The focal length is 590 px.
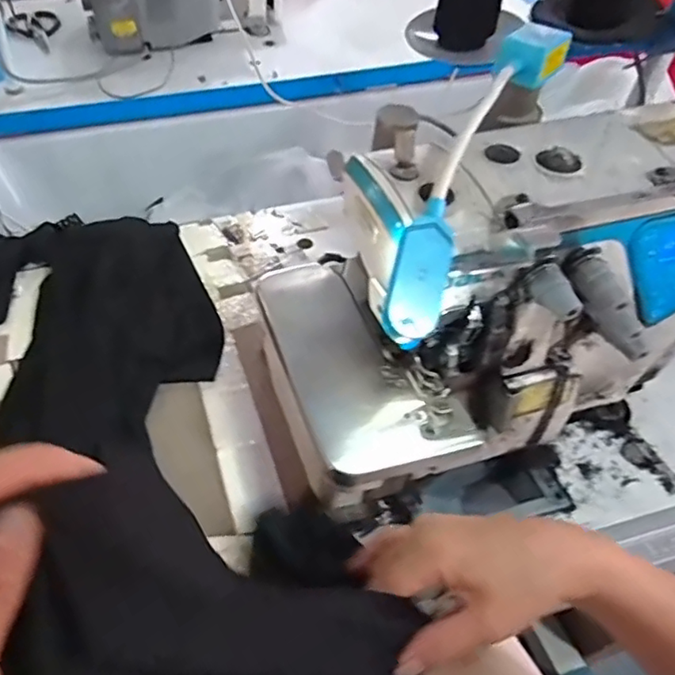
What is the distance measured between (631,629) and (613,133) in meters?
0.338

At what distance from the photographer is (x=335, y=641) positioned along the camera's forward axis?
27.4 centimetres

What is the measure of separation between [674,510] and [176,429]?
1.413 feet

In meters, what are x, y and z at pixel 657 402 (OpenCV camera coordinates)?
(0.297, 0.061, 0.604)

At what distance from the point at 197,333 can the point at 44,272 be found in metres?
0.210

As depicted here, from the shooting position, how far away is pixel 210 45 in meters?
1.051

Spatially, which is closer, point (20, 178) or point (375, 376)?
point (375, 376)

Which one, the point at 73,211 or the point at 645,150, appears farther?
the point at 73,211

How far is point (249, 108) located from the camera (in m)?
0.984

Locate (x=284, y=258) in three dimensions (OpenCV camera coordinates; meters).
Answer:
(-0.067, -0.095, 0.705)

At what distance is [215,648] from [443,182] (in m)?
0.289

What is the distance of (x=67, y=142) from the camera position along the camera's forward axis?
3.048 ft

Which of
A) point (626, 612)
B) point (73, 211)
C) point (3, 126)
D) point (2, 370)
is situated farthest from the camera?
point (73, 211)

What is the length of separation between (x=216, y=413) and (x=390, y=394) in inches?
7.02

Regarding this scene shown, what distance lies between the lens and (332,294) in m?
0.520

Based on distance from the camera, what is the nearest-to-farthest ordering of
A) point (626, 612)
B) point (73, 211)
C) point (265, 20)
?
1. point (626, 612)
2. point (73, 211)
3. point (265, 20)

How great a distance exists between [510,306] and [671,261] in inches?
5.13

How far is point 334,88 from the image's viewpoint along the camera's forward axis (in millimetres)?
1085

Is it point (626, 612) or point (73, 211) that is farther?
point (73, 211)

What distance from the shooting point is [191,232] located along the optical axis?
717 millimetres

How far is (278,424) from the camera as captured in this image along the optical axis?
537 millimetres

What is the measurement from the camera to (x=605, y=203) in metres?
0.392

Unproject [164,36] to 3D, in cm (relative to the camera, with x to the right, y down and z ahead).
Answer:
(-31.2, -53.8, 101.6)
